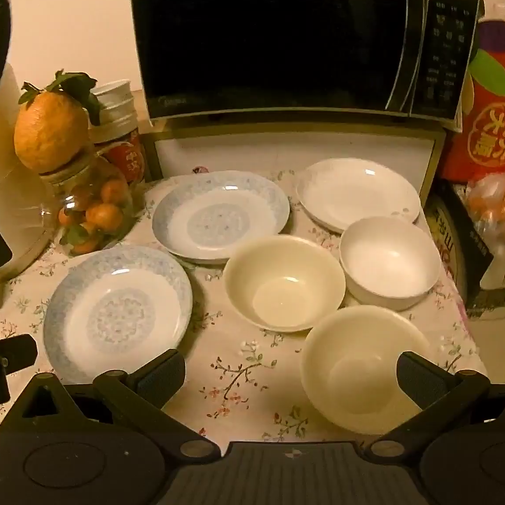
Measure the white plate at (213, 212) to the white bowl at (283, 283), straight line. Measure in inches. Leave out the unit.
6.5

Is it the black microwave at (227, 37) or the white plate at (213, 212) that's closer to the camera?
black microwave

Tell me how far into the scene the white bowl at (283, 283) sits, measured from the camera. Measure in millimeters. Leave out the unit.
363

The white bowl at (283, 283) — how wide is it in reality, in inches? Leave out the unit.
4.8

